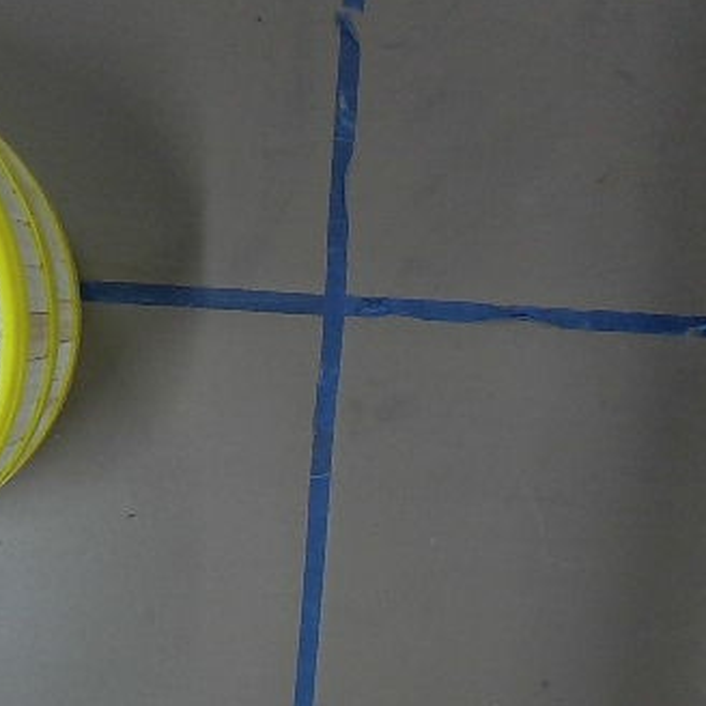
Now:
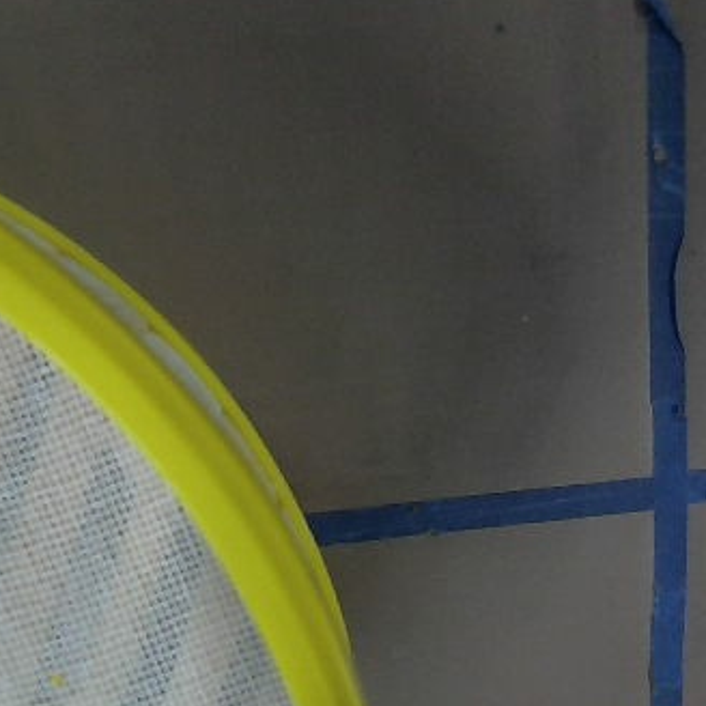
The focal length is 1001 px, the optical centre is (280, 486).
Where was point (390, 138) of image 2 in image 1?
[192, 70]
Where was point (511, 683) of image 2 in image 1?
[230, 411]
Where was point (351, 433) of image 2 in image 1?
[151, 236]
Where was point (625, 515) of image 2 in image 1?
[307, 315]
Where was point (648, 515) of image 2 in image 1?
[321, 318]
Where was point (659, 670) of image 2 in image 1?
[321, 419]
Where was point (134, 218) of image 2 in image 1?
[43, 90]
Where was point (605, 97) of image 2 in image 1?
[314, 67]
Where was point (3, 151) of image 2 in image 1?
out of view
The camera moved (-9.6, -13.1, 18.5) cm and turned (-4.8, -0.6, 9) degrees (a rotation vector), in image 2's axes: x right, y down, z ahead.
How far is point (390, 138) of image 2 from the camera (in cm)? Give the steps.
In image 1: (192, 70)
Lens distortion: small
With the camera's turn undone = (192, 70) rotated by (4.8, 0.6, -9) degrees = (126, -12)
Shift in x = 126 - 390 = -264 px
Pixels from centre = 126 - 280 = -154 px
Depth = (focal length · move right - pixels from centre · move ahead) / shift = (1001 · (-9.6) - (-154) · 18.5) / (-264) = (-9609.6 - (-2849)) / (-264) = -6760.6 / (-264) = 25.6 cm
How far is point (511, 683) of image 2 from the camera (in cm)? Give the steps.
In image 1: (230, 411)
Lens distortion: small
With the camera's turn undone = (230, 411) rotated by (4.8, 0.6, -9) degrees = (222, 334)
Shift in y = 334 - 683 = -349 px
Pixels from centre = 334 - 486 = -152 px
Depth = (focal length · move down - pixels from centre · move ahead) / shift = (1001 · (-13.1) - (-152) · 18.5) / (-349) = (-13113.1 - (-2812)) / (-349) = -10301.1 / (-349) = 29.5 cm
